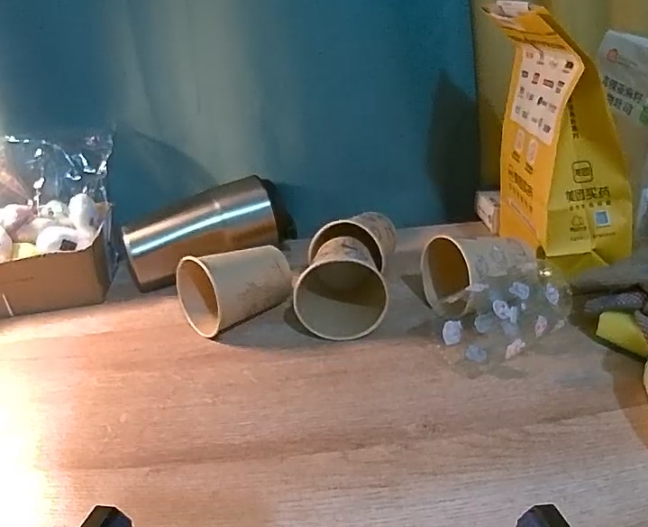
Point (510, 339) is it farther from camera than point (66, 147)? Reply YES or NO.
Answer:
NO.
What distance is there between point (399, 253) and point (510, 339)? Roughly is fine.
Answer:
23 centimetres.
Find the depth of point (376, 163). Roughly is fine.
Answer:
64 centimetres.
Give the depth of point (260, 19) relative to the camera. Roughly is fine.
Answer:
56 centimetres.
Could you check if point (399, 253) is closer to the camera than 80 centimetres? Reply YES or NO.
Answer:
YES.
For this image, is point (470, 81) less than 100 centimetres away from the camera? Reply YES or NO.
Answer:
YES.
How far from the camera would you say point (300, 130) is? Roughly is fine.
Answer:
62 centimetres.
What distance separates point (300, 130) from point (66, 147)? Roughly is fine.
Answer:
27 centimetres.
